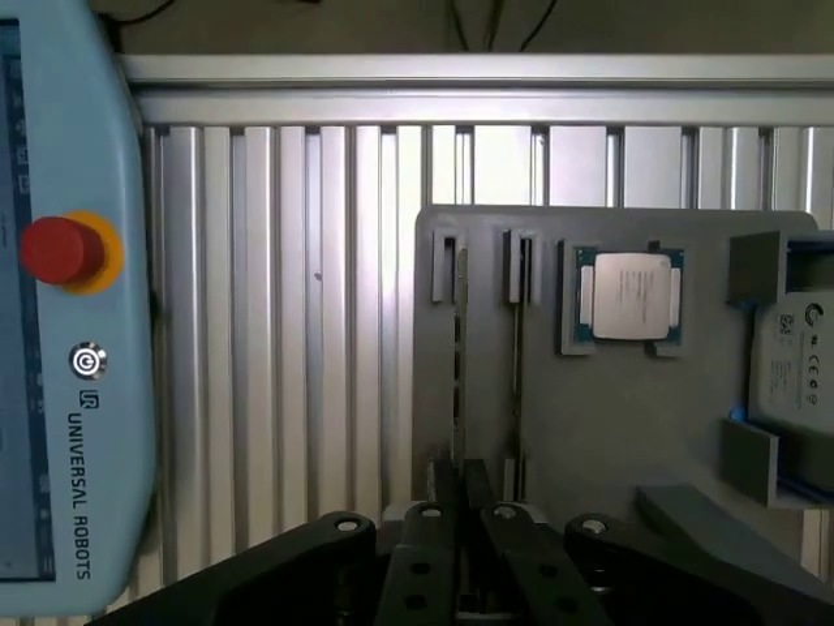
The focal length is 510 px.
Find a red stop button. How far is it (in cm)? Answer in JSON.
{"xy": [61, 251], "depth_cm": 21.2}
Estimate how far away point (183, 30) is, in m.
1.080
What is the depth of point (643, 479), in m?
0.272
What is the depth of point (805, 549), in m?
0.277
